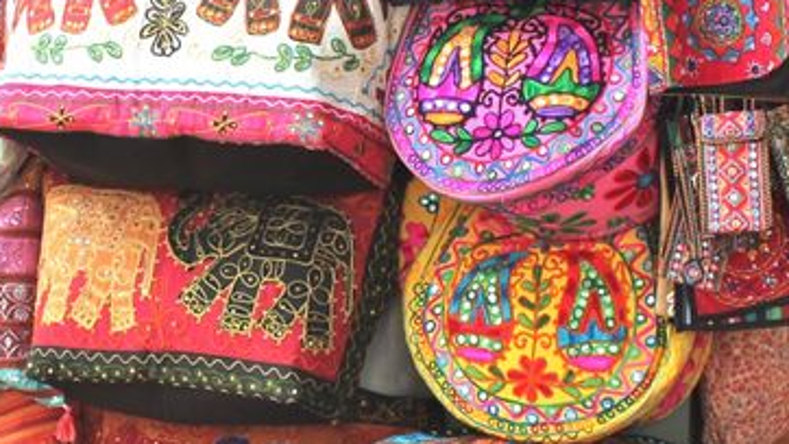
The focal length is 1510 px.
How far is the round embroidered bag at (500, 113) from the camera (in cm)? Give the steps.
Opposite edges: (385, 98), (648, 98)
Actual span ≈ 36.8 cm
Span in pixels = 648 − 385 = 263 px
Depth = focal length × actual span ÷ span in pixels = 1510 × 36.8 ÷ 263 = 211.3 cm
